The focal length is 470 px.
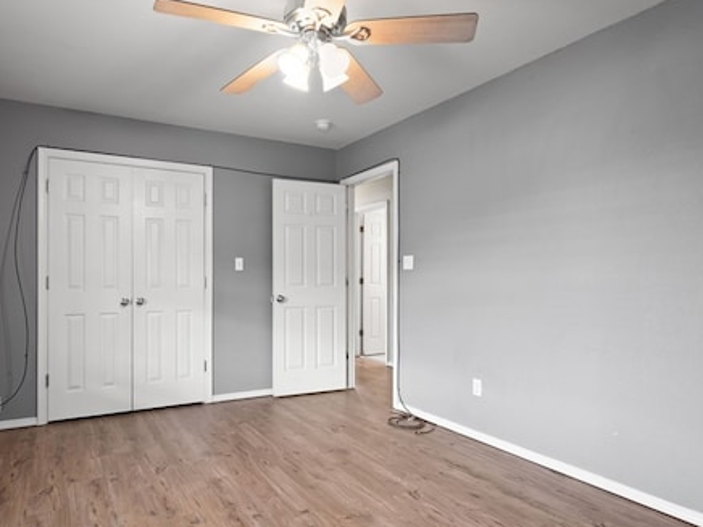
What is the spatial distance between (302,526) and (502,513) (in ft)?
3.23

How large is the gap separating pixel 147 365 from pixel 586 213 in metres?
3.43

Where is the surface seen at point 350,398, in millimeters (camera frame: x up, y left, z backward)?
(-1290, 24, -4455)

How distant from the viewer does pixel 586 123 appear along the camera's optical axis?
9.30ft

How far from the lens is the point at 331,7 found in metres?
1.87

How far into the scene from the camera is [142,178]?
387 cm

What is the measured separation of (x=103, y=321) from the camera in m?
3.67

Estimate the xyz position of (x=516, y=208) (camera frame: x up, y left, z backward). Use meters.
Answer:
(0.36, -1.06, -3.20)

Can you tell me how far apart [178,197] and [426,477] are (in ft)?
9.79

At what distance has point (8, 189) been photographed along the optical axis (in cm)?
335

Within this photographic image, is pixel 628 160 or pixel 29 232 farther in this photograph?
pixel 29 232

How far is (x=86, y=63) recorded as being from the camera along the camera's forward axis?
2.86 m

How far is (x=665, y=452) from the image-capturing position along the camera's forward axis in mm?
2444

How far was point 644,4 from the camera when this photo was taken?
2.52m

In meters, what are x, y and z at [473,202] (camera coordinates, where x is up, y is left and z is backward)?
(0.44, -0.86, -3.51)

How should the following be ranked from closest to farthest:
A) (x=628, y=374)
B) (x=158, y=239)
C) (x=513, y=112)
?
(x=628, y=374)
(x=513, y=112)
(x=158, y=239)

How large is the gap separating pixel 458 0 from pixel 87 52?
2.13 m

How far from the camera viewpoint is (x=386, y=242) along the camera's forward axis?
6.89 metres

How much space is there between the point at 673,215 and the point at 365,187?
14.7 ft

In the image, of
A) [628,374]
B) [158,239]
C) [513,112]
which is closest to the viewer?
[628,374]

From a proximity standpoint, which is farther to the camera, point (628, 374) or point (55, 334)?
point (55, 334)

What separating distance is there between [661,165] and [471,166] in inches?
48.5

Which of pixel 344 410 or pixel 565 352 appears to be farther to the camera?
pixel 344 410
